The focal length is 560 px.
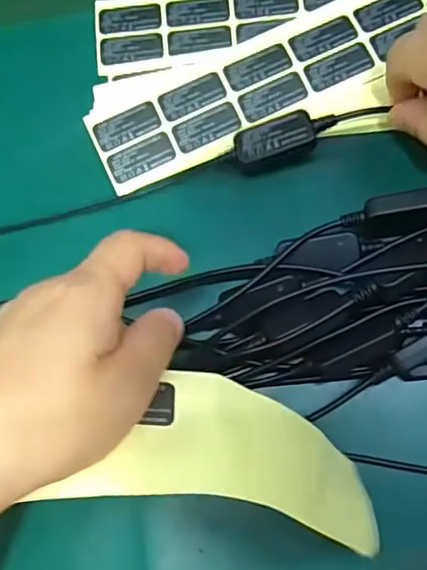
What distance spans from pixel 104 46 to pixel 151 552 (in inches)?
11.31

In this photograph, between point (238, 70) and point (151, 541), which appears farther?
point (238, 70)

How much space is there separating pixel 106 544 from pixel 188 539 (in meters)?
0.045

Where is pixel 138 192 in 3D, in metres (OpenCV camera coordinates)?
(-0.043, -0.052, 0.326)

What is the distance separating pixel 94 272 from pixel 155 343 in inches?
1.33

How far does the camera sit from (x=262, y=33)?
1.115 feet

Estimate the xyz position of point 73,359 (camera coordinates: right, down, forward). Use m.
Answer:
(-0.044, 0.024, 0.175)

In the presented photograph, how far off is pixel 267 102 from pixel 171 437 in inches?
8.02

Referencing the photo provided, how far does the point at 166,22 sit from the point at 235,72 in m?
0.057

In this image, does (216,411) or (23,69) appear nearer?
(216,411)

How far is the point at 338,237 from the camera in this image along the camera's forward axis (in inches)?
11.51

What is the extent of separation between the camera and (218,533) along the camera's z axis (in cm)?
27.1

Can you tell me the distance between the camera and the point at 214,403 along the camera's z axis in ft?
0.724

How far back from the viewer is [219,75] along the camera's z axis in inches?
12.93

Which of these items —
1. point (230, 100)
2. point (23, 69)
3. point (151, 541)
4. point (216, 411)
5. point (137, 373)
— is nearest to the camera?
point (137, 373)

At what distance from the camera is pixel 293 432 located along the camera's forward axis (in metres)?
0.241

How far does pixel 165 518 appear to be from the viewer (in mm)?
280

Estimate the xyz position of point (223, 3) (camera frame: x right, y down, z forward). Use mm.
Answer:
(6, -166, 347)

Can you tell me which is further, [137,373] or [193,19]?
[193,19]

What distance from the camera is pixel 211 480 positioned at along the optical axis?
203 mm

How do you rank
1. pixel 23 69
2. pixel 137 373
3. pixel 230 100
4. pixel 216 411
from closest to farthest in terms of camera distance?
pixel 137 373 → pixel 216 411 → pixel 230 100 → pixel 23 69

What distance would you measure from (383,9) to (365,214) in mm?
130

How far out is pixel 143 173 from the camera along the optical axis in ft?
1.063
